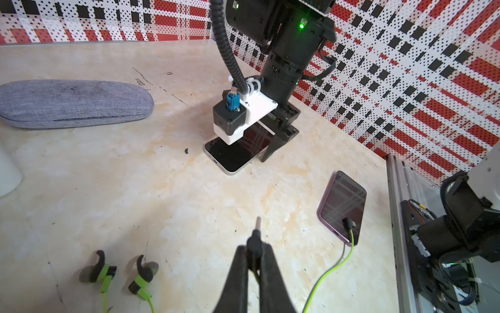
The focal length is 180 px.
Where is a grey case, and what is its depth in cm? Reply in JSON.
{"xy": [51, 103], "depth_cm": 21.1}
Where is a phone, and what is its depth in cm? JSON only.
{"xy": [344, 197], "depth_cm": 33.9}
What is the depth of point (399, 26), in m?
0.440
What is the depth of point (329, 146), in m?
0.458
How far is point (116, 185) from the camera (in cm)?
21.4
